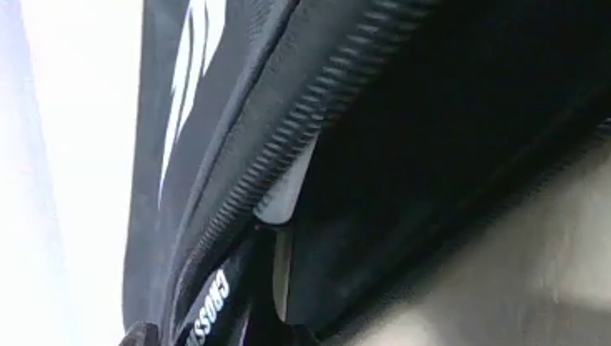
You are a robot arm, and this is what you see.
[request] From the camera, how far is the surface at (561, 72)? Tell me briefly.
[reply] Approximately 0.109 m.
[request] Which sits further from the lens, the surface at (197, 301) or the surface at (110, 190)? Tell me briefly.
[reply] The surface at (110, 190) is deeper.
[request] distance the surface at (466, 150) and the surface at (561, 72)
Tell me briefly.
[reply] approx 0.023 m
